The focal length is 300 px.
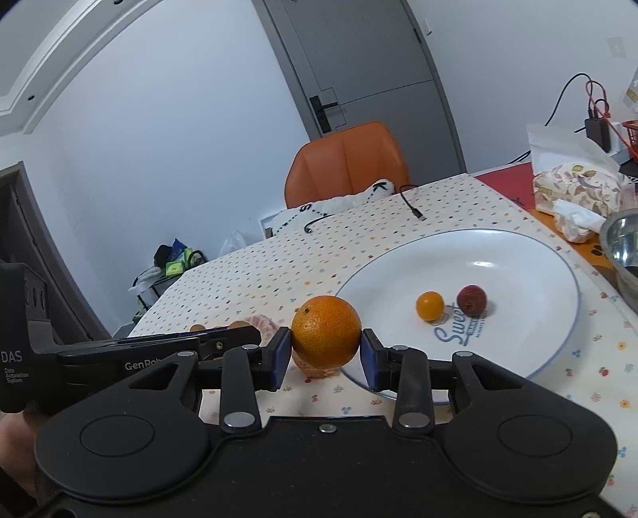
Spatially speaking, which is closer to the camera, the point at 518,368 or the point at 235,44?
the point at 518,368

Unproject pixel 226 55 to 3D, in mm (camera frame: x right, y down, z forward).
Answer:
(-635, -1301, 1457)

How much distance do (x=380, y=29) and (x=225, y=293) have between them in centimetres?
177.9

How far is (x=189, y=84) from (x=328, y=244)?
1.771m

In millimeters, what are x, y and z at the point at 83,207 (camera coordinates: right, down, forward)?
(-2087, -477, 1873)

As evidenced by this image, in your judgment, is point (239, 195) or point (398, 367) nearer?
point (398, 367)

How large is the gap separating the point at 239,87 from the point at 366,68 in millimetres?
783

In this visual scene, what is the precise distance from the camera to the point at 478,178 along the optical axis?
1.775 ft

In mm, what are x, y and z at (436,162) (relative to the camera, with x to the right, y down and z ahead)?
(694, -639, 1738)

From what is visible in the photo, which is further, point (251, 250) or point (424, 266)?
point (251, 250)

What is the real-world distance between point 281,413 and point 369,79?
5.934 feet

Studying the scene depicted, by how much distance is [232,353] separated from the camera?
9.1 centimetres

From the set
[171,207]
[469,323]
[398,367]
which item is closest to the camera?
[398,367]

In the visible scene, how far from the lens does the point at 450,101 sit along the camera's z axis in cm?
149.6

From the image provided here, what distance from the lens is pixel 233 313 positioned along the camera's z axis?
411mm

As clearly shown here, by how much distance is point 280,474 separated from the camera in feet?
0.138

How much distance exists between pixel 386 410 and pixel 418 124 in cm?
181.1

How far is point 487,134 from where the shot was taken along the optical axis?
4.069 feet

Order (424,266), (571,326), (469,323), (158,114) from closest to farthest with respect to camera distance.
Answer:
1. (571,326)
2. (469,323)
3. (424,266)
4. (158,114)

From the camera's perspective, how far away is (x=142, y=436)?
0.044m

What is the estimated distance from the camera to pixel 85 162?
1.710 metres

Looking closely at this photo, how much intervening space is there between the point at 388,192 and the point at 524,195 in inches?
20.87

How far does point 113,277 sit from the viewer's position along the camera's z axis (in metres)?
2.160
